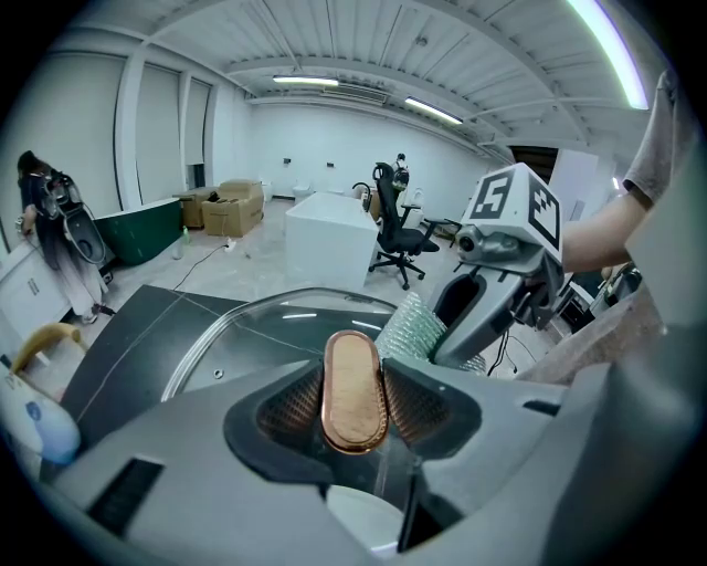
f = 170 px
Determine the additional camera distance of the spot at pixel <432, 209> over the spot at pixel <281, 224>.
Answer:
189 cm
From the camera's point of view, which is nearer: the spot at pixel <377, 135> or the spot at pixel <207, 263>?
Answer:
the spot at pixel <207, 263>
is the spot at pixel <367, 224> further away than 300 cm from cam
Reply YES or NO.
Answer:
NO
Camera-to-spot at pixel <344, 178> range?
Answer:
399 cm
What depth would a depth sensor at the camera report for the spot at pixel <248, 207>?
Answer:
196 cm
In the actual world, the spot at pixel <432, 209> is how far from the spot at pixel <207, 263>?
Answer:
529 cm
